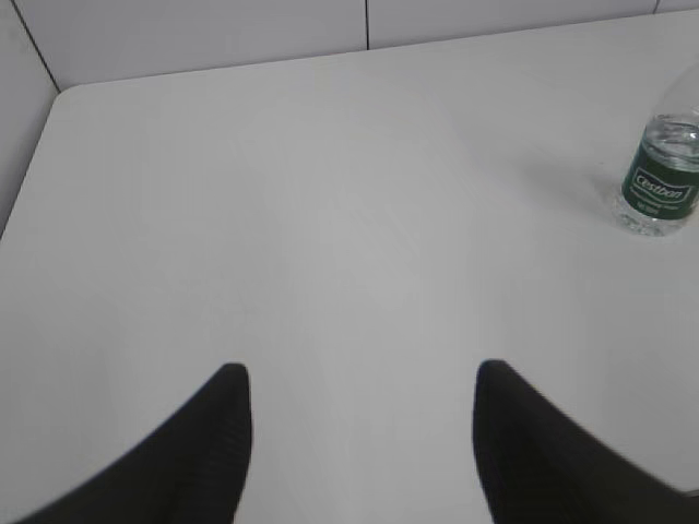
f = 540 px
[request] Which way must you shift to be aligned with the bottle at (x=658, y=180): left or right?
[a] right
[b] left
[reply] [a]
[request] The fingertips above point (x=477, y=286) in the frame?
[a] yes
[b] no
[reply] [b]
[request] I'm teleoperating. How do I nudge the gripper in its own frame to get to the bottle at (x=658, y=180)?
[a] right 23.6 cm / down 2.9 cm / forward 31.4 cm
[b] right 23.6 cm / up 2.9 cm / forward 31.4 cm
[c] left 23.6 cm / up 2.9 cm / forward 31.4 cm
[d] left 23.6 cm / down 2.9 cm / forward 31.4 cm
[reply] [a]
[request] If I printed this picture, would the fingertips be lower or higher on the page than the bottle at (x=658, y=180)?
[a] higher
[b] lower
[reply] [b]
